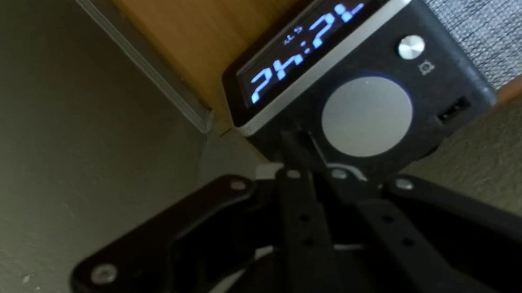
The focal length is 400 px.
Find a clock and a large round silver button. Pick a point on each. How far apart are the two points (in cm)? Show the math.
Clock: pixel (356, 59), depth ≈ 17.0 cm
Large round silver button: pixel (367, 116), depth ≈ 17.7 cm
Difference across the image ≈ 2.6 cm
Depth difference = 17.7 - 17.0 = 0.7 cm
Straight-line distance = √(difference across the image² + depth difference²) = √(2.6² + 0.7²) = 2.7 cm
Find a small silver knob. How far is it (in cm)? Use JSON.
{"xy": [412, 47], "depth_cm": 16.6}
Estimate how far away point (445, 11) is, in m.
0.22
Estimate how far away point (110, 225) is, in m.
0.48
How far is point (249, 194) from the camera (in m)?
0.12
